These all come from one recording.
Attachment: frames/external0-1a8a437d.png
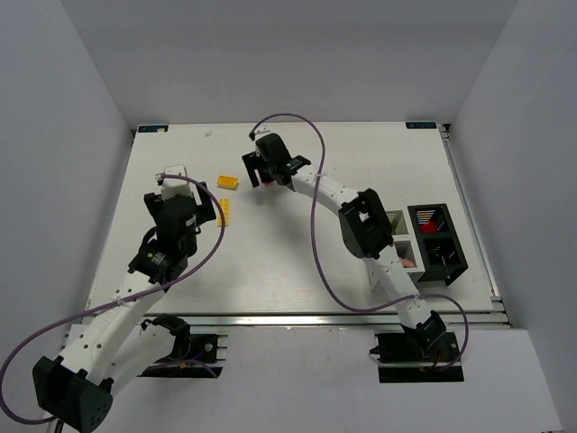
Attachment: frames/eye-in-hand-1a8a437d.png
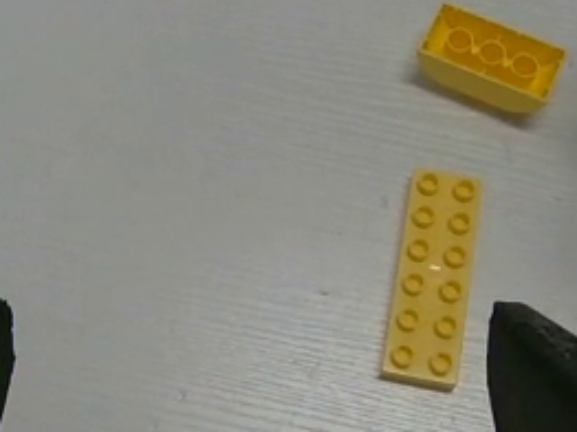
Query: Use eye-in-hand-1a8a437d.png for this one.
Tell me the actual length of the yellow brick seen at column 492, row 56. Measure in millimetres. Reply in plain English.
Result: around 65 mm
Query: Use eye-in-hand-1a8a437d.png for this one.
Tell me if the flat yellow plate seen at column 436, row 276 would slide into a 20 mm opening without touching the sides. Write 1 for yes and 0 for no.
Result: 0
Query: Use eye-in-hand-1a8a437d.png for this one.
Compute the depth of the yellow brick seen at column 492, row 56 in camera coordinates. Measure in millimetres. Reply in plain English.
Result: Looks like 409 mm.
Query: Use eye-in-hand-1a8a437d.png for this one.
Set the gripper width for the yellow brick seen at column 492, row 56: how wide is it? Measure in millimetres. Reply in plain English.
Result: Maybe 39 mm.
